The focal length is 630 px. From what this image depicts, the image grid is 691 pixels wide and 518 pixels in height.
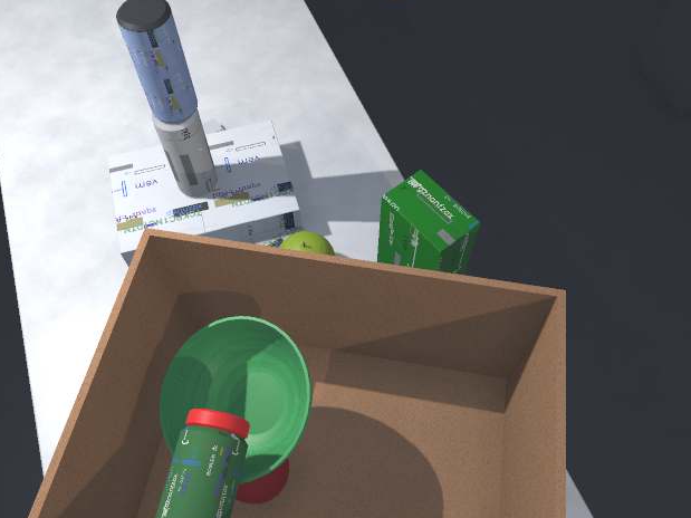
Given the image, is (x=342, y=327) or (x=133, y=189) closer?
(x=342, y=327)

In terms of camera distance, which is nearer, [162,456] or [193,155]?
[162,456]

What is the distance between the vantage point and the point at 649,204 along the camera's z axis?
1.728m

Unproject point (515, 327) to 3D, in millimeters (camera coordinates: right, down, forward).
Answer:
(171, 69, 635)

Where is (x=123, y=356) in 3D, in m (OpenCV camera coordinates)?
(-0.207, 0.091, 0.584)

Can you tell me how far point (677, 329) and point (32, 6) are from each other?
1559 mm

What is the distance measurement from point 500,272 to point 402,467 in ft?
3.281

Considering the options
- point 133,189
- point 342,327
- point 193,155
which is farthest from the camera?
point 133,189

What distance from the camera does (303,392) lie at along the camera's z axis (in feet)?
2.069

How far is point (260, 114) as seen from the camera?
0.976 meters

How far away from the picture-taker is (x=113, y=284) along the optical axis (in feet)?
2.712

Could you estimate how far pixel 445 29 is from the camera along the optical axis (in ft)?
6.870

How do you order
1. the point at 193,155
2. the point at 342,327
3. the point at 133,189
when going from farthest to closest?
the point at 133,189, the point at 193,155, the point at 342,327

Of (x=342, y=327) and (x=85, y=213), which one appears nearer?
(x=342, y=327)

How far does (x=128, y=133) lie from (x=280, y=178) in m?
0.283

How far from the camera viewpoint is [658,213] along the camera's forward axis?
5.621ft

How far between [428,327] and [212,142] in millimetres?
414

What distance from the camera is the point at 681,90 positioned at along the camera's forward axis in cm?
185.7

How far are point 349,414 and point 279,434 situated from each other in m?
0.121

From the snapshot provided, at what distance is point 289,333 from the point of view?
0.751 meters

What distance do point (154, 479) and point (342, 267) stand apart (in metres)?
0.334

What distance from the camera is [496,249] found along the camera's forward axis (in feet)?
5.445

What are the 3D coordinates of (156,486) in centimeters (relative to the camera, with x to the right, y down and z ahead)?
(-20.9, 25.1, 69.4)
